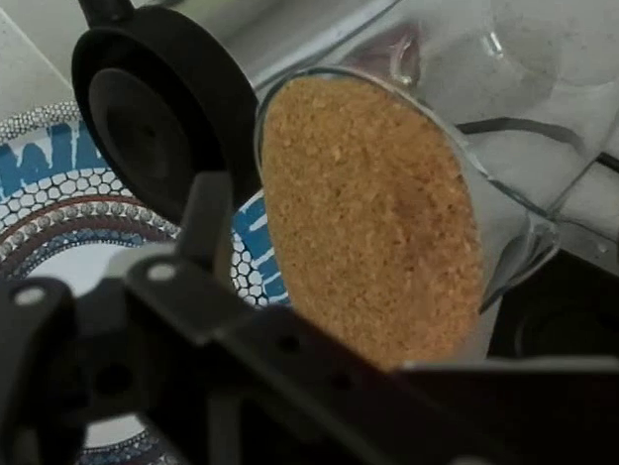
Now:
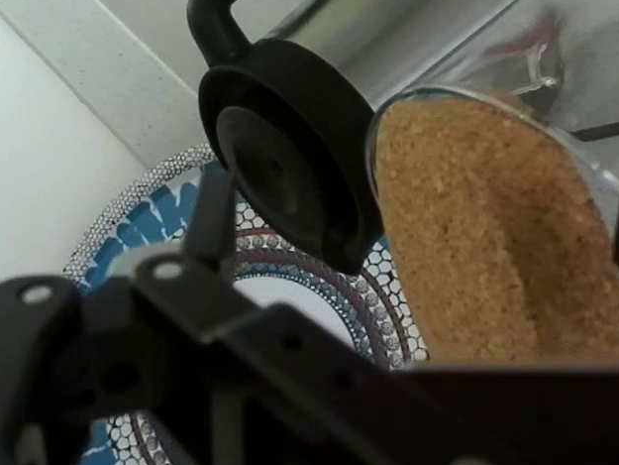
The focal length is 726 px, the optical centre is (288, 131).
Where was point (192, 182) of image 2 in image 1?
[37, 144]
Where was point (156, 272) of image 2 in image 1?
on the gripper
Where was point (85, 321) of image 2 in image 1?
on the gripper
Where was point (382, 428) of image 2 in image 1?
on the gripper
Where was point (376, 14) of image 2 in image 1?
out of view
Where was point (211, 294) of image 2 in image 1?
on the gripper
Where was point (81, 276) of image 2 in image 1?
out of view
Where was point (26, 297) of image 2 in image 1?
on the gripper
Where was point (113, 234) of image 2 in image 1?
out of view
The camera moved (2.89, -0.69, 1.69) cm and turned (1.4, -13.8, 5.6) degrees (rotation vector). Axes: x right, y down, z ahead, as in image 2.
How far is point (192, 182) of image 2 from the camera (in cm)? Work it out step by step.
Match in image 1: (37, 144)
Lens distortion: small
Without the rotation = (37, 144) rotated by (-1.4, 13.8, -5.6) degrees = (224, 176)
Shift in x = 224 - 192 = 32 px
Pixels from centre = 224 - 288 = -64 px
Depth = (focal length × move right - pixels from centre × move ahead) / shift = (726 × 2.89 - (-64) × 1.69) / 32 = (2098.14 - (-108.16)) / 32 = 2206.3 / 32 = 68.9 cm
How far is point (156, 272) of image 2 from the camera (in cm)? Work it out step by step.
Match in image 1: it moves with the camera, so can't triangulate
Estimated depth ≈ 11.6 cm
